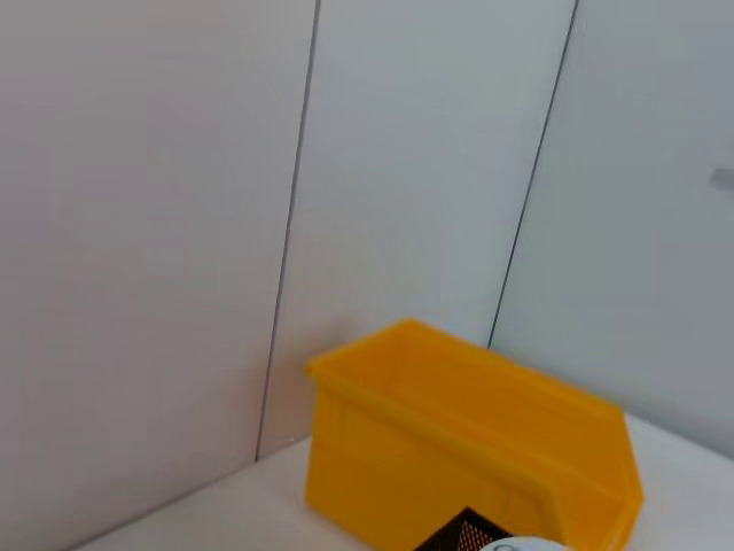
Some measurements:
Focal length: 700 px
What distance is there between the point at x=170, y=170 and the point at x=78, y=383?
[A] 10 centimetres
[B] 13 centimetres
[B]
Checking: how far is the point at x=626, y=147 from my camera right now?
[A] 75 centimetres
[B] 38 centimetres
[A]
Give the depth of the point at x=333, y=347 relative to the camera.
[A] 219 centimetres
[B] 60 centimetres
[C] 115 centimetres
[B]
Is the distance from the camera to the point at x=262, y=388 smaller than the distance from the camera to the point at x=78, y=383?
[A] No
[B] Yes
[A]
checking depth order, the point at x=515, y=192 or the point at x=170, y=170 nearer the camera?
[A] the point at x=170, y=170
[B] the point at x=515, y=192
[A]
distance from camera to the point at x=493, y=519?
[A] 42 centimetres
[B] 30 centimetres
[A]
